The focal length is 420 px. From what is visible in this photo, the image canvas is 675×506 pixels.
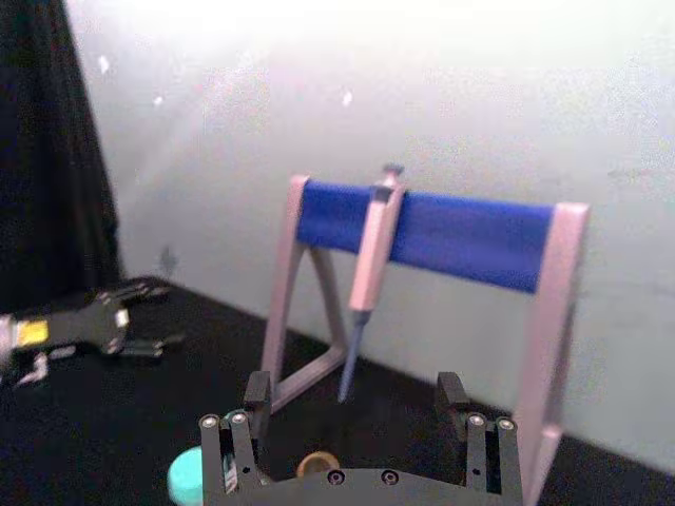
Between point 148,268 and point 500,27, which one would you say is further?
point 148,268

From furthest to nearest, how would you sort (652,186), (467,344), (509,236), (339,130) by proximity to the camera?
(339,130), (467,344), (652,186), (509,236)

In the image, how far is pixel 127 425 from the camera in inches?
18.94

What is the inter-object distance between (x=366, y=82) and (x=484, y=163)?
17.5cm

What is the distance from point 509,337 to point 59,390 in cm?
57.8

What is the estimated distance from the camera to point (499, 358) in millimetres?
486

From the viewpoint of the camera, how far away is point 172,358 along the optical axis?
0.616m

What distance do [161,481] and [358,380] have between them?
25.9cm

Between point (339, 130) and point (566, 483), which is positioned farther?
point (339, 130)

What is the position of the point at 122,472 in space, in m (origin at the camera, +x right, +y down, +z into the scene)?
(-0.214, 0.222, 0.416)

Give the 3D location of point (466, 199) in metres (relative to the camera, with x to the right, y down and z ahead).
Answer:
(0.113, -0.046, 0.355)

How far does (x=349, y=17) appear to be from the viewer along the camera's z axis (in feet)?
1.615

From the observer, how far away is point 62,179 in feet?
2.970

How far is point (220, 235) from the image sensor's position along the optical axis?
0.755 meters

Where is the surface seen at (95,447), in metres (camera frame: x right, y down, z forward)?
(-0.262, 0.213, 0.450)

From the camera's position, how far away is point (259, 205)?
2.203ft

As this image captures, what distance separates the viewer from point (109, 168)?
0.940 metres

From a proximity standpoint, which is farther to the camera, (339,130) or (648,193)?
(339,130)

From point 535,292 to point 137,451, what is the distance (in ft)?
1.407

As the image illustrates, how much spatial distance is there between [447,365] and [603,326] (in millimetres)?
187

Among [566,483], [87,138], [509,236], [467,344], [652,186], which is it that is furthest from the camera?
[87,138]

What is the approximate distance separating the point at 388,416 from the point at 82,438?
1.144ft

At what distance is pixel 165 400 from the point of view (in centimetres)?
52.5
